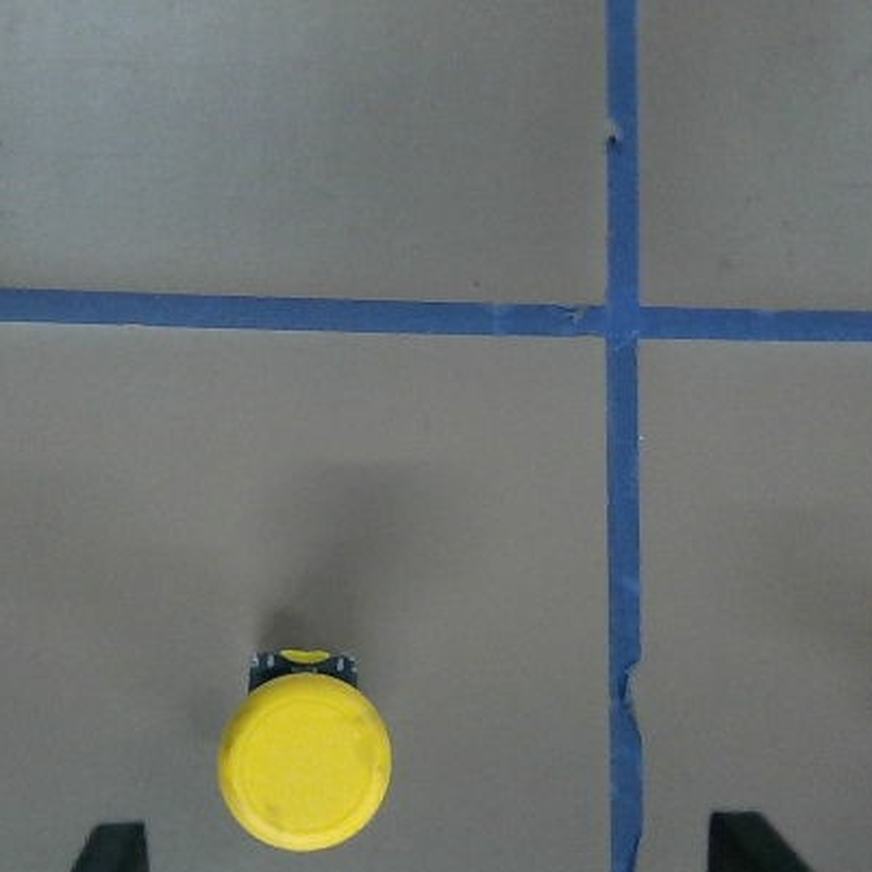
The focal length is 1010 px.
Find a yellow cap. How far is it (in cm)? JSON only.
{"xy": [307, 749], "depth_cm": 23.2}
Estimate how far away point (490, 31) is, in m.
0.32
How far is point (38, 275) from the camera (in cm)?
30.5
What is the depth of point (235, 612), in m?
0.30
